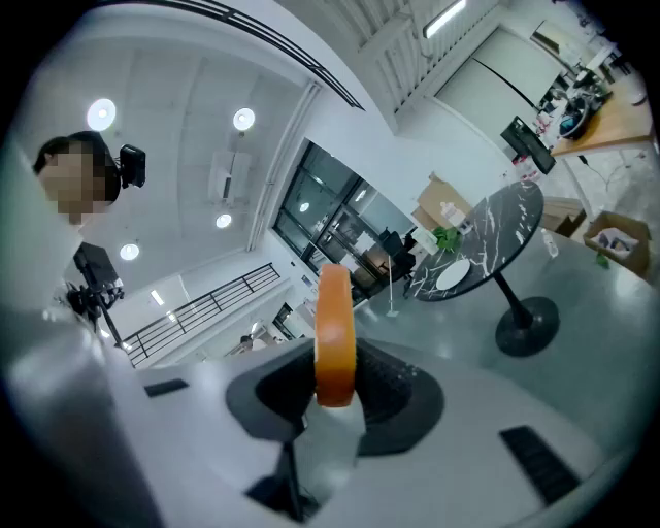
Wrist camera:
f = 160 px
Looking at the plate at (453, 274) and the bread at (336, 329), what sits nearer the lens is the bread.
